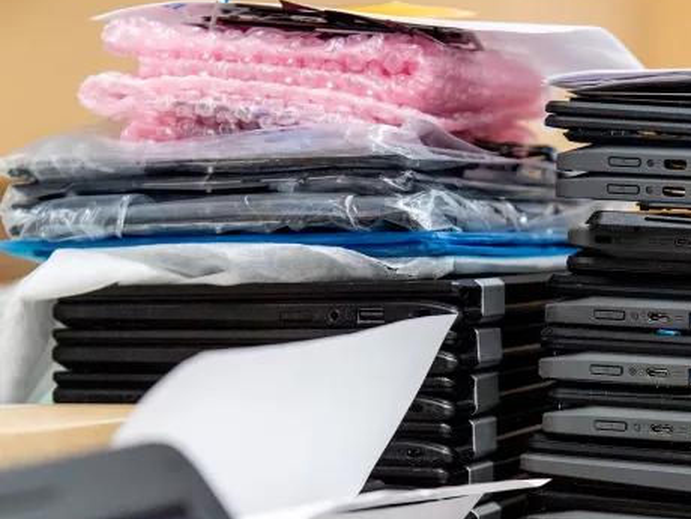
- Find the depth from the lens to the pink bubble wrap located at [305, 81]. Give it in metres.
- That's 1.126 m.
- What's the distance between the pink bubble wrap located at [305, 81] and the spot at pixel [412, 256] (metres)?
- I get 0.096 m.
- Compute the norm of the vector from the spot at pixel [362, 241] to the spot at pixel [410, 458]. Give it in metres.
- Approximately 0.099 m.
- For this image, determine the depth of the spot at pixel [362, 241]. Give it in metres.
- The depth is 1.100 m.
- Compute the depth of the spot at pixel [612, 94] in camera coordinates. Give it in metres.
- It's 1.065 m away.
